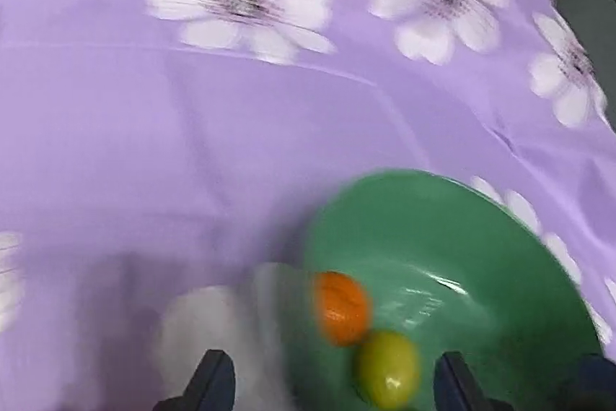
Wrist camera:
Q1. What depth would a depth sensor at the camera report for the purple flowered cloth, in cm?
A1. Approximately 29.9cm.

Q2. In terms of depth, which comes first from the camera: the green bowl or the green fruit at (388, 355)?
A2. The green fruit.

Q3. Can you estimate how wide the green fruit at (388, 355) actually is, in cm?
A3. Approximately 3.6cm.

